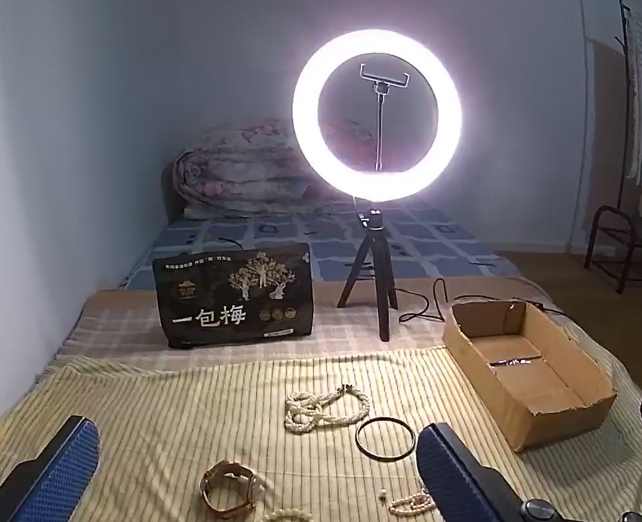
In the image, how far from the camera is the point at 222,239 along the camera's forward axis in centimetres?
114.4

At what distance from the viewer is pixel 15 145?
452 mm

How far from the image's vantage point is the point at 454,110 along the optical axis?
571mm

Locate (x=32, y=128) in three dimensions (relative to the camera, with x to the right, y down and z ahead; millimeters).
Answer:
(-451, -236, 499)

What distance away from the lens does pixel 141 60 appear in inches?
40.85

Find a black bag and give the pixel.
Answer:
(232, 304)

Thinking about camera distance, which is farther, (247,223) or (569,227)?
(569,227)

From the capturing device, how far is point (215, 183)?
1300mm

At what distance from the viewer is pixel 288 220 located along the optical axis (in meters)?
1.325

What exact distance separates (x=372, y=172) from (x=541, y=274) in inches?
64.87

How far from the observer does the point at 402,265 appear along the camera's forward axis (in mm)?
979

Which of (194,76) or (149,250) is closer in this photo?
(149,250)

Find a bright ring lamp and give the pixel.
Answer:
[377,117]

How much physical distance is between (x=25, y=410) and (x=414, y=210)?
4.681 ft

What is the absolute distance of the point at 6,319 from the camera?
42.2 cm

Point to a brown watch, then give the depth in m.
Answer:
(228, 488), 0.347 m

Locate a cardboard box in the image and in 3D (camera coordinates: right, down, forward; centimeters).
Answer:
[528, 378], at (31.6, 16.1, 52.0)

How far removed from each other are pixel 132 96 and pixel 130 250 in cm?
45.1

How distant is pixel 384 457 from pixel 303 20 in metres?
1.754

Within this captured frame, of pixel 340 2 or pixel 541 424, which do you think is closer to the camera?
pixel 541 424

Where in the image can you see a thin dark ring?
(385, 438)

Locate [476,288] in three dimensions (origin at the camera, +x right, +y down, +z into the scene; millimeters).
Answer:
(341, 51, 822)
